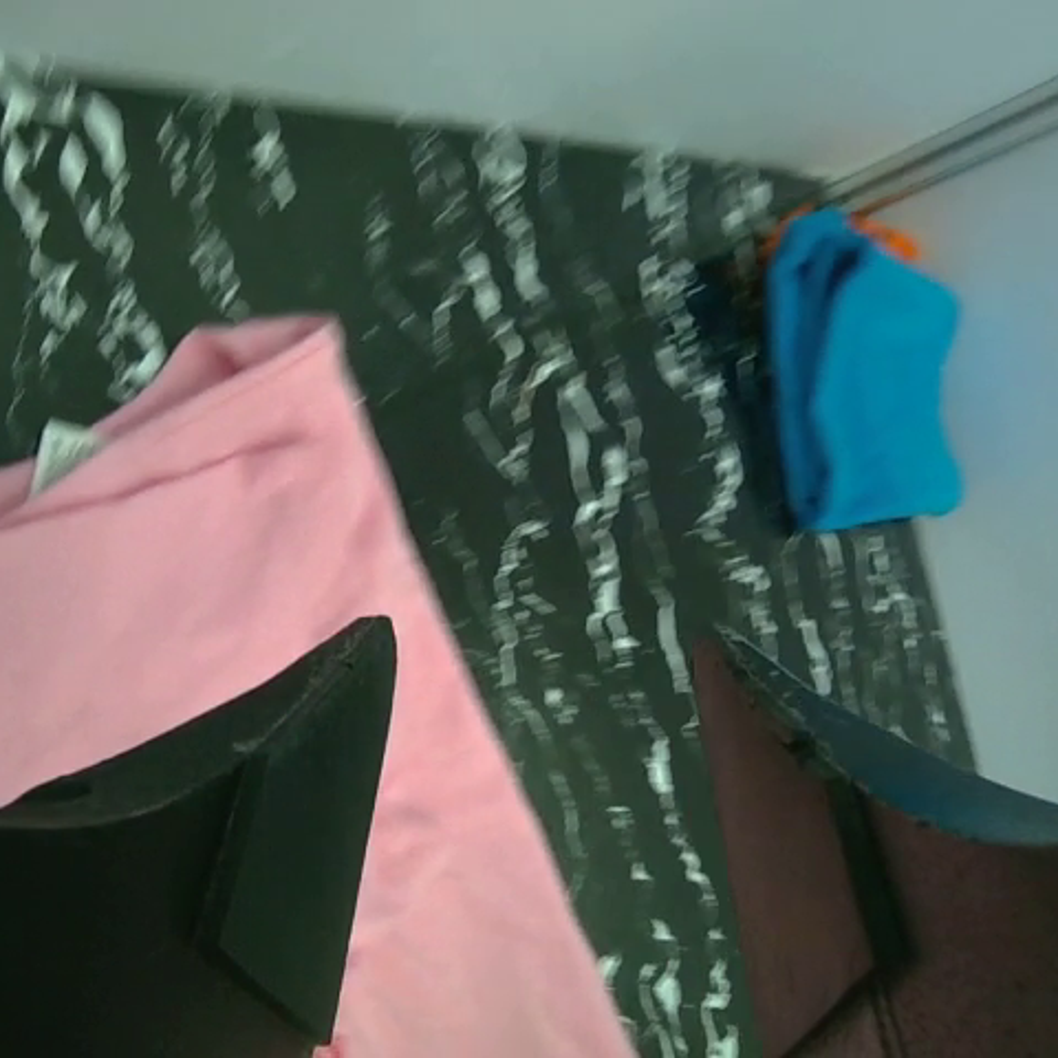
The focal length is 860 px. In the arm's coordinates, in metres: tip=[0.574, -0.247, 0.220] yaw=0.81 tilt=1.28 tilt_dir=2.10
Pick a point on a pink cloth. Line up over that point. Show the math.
Pink cloth: at (29, 638)
Going straight down, the gripper lands at: (149, 715)
Offset right in the image: about -0.041 m
Offset up in the image: about 0.019 m
Image right, in the arm's axes = (cos(yaw), sin(yaw)) = (cos(0.81), sin(0.81)) = (0.689, 0.724)
Image up, in the arm's axes = (-sin(yaw), cos(yaw)) = (-0.724, 0.689)
Move = offset right * image right + offset up * image up = -0.041 * (0.689, 0.724) + 0.019 * (-0.724, 0.689) = (-0.042, -0.017) m
Target = tip + move = (0.574, -0.247) + (-0.042, -0.017) = (0.532, -0.264) m
Length of the move = sqrt((-0.042)^2 + (-0.017)^2) = 0.045 m
Lined up already (within 0.02 m)? 0.045 >= 0.02, so no
